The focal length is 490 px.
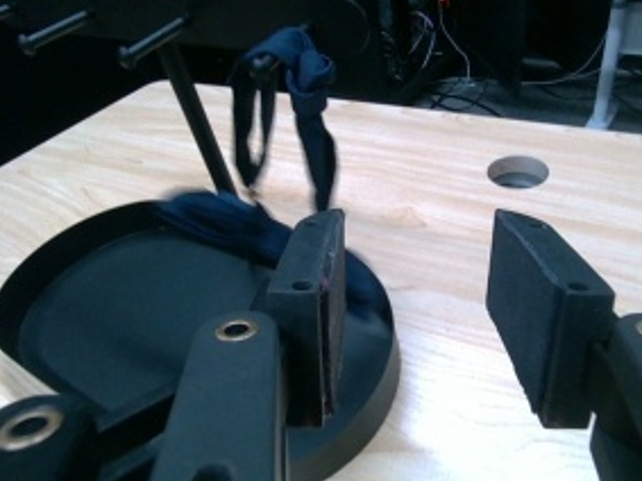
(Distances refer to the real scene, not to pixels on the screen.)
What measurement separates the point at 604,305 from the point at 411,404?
8.18 inches

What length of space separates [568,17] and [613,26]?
0.43 m

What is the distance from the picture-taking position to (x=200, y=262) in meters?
0.39

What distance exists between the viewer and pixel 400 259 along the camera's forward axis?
344 mm

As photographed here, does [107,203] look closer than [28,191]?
Yes

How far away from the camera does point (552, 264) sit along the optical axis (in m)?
0.08

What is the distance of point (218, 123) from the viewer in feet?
1.89

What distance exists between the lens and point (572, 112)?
5.242 feet

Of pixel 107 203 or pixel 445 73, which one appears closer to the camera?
pixel 107 203

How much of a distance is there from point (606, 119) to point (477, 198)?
4.485 feet

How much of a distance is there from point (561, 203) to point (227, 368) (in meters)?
0.35

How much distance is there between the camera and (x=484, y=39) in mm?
1619

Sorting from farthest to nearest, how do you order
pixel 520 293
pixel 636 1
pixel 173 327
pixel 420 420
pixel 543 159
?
pixel 636 1 > pixel 543 159 > pixel 173 327 > pixel 420 420 > pixel 520 293

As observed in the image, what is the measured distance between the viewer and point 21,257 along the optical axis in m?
0.45

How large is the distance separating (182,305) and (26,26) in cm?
19.3

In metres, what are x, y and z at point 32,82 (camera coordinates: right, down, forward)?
(-0.500, -0.277, 0.920)

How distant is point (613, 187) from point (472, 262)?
13.3cm

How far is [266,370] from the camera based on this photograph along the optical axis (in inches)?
2.47

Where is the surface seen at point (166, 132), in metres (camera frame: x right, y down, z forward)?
(-0.174, -0.124, 0.588)

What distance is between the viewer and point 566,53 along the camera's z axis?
1712 millimetres

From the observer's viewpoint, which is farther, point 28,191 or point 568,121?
point 568,121

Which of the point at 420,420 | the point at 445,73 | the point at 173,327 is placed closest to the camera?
the point at 420,420

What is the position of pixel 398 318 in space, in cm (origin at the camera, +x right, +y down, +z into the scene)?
(4.9, 4.9, 30.5)
